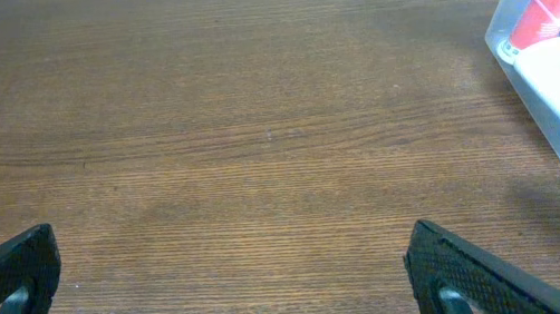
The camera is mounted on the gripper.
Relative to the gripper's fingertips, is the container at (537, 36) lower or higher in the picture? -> higher
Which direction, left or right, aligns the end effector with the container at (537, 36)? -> right
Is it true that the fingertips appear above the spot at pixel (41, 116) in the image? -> no
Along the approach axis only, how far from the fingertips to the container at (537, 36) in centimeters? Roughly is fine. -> 19
